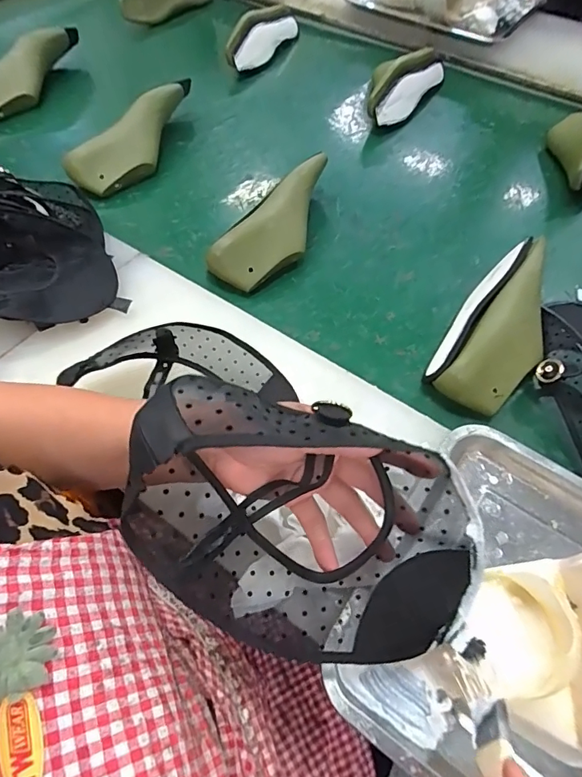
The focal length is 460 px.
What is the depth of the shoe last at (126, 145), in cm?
79.7
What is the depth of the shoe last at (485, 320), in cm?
57.5
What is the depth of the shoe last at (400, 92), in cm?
88.6
